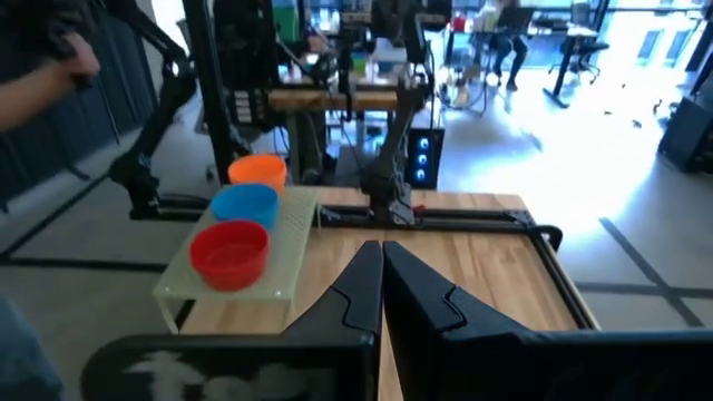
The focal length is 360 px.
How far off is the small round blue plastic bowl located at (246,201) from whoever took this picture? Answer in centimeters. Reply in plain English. From the viewpoint of this photo, the small round blue plastic bowl located at (246,201) is 69cm away.
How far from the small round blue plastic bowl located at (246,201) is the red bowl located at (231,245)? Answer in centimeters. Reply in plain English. The straight-line distance between the red bowl located at (231,245) and the small round blue plastic bowl located at (246,201) is 11cm.
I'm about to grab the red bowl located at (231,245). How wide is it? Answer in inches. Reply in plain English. The true width of the red bowl located at (231,245) is 5in.
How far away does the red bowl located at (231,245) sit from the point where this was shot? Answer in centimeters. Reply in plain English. The distance from the camera to the red bowl located at (231,245) is 61cm.
